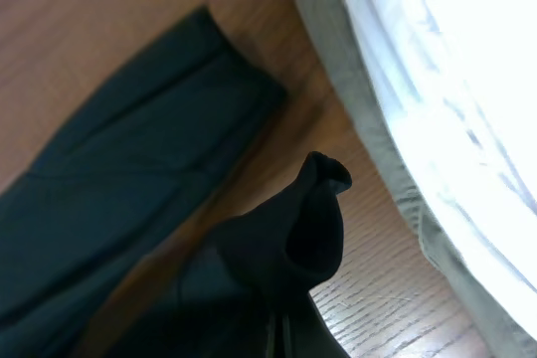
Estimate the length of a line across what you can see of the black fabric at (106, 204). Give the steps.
Actual size ≈ 12.3 cm
Edges: (47, 147), (152, 248)
Apparent size = √((152 − 47)² + (248 − 147)²) = 146 px
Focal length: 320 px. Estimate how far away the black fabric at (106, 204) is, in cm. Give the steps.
Distance from the camera = focal length × actual size ÷ apparent size = 320 × 12.3 ÷ 146 = 27.0 cm
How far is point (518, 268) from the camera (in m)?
0.173
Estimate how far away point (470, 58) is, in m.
0.180
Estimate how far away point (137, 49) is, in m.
0.244
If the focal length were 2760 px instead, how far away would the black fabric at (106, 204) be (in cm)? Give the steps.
Distance from the camera = focal length × actual size ÷ apparent size = 2760 × 12.3 ÷ 146 = 232.5 cm
